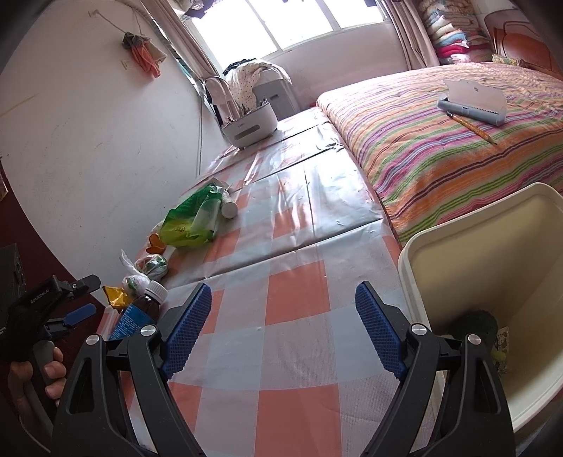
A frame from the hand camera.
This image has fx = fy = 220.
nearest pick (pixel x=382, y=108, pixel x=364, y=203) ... pixel x=364, y=203
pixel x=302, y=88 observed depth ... 84.5 inches
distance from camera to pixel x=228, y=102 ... 60.1 inches
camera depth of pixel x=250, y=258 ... 9.7 inches
